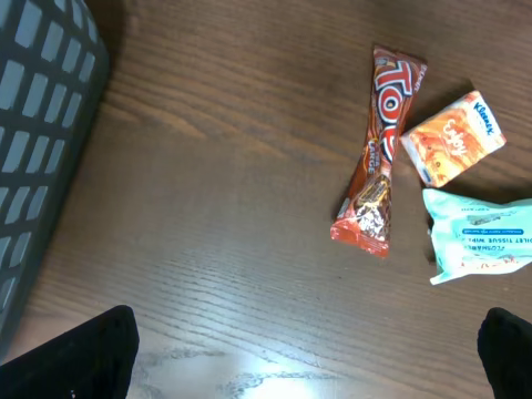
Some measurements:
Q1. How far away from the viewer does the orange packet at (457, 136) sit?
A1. 29.8cm.

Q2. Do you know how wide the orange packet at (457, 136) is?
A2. 5.2cm.

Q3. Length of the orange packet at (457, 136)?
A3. 7.6cm.

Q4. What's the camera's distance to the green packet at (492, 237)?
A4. 28.9cm.

